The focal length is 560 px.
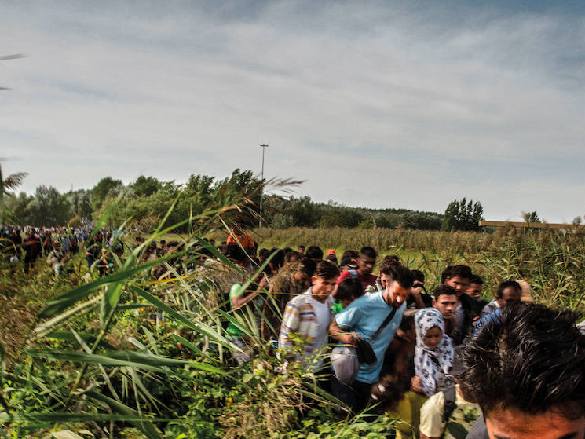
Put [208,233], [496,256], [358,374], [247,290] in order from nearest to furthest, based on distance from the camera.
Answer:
1. [208,233]
2. [247,290]
3. [358,374]
4. [496,256]

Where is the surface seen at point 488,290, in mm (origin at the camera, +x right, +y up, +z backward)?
(3618, -1318, -10069)

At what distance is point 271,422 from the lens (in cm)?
232

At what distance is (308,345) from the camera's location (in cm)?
324

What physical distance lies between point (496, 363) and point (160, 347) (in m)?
1.54

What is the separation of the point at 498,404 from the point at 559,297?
278 inches

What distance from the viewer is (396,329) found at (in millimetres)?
4936

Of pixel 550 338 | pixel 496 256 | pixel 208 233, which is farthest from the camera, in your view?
pixel 496 256

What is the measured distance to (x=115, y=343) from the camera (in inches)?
76.7

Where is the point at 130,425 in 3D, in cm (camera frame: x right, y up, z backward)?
(-69, -89, -236)

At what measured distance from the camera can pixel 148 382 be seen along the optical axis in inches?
105

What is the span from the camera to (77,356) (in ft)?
4.87

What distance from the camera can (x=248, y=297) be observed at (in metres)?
2.58

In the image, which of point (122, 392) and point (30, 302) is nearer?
point (30, 302)

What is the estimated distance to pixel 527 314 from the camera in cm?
147

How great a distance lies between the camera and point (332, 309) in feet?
15.7

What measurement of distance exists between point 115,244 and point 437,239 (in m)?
12.2

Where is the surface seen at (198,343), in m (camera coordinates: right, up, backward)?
(-0.45, -0.60, -2.66)

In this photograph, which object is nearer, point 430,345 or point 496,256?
point 430,345

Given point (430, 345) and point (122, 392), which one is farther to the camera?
point (430, 345)

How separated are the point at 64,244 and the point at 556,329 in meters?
2.24

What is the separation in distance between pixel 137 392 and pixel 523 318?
4.45 feet

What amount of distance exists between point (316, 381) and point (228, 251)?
0.84 metres
